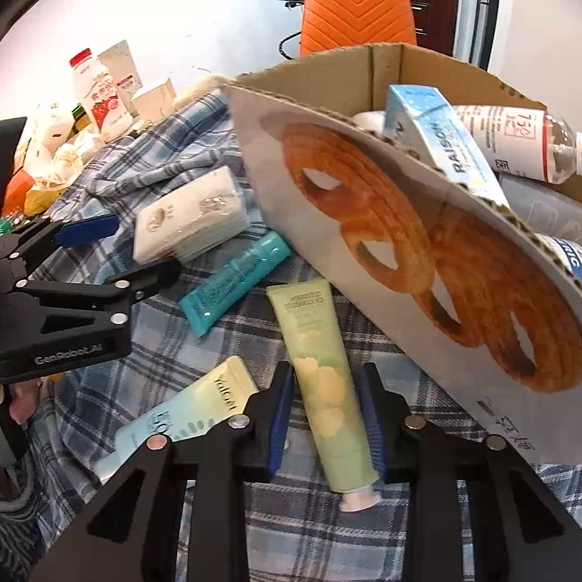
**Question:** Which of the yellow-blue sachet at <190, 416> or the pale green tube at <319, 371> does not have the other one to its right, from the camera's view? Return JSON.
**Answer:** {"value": "the pale green tube"}

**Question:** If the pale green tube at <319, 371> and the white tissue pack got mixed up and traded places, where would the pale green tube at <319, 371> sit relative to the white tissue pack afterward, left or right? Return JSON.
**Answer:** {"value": "left"}

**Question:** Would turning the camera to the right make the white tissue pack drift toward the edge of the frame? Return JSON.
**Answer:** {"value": "yes"}

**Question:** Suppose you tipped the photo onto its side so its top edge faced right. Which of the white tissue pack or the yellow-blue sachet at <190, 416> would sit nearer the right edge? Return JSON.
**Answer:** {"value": "the white tissue pack"}

